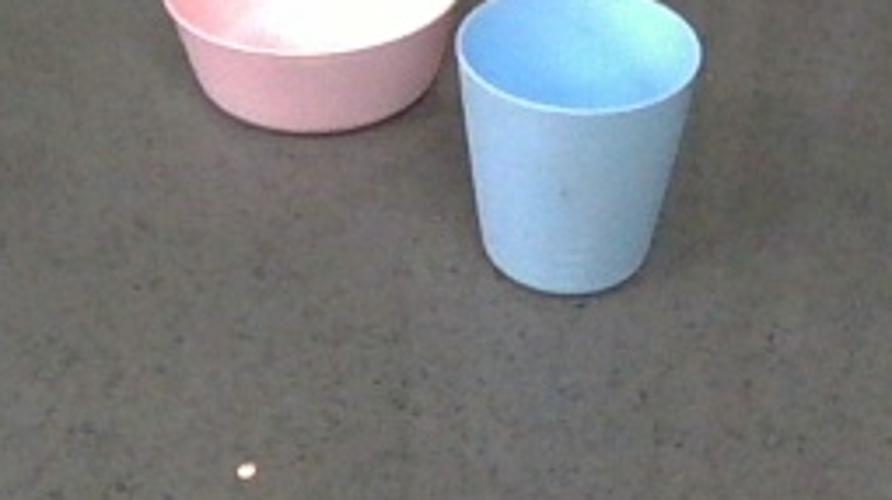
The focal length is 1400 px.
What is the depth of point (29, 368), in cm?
44.1
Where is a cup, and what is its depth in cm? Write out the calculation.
Position in the image: (582, 71)
Endpoints: (470, 138), (680, 138)
Size in the image = 680 − 470 = 210 px
Physical size ≈ 6.6 cm
Depth = focal length × physical size / size in the image = 1400 × 6.6 / 210 = 44.0 cm
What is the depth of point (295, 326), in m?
0.46
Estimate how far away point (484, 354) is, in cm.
44.6
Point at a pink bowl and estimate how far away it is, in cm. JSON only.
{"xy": [309, 12], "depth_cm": 61.9}
